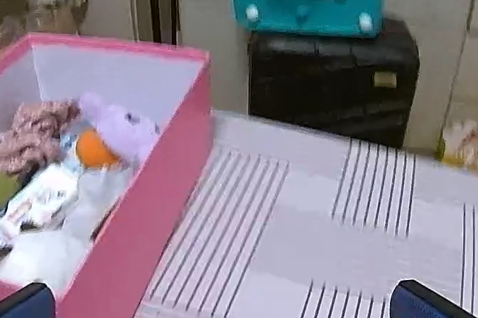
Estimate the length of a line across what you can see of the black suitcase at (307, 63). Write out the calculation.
Physical span ≈ 34.0 cm
Edge pixels: (249, 50), (414, 87)
Span in the image = √((414 − 249)² + (87 − 50)²) = 169 px
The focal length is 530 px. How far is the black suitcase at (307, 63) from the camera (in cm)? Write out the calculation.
Depth = focal length × physical span ÷ span in the image = 530 × 34.0 ÷ 169 = 106.6 cm
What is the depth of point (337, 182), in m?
0.49
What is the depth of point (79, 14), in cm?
139.3
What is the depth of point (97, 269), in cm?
29.6
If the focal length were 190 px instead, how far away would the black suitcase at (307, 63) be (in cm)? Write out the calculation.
Depth = focal length × physical span ÷ span in the image = 190 × 34.0 ÷ 169 = 38.2 cm
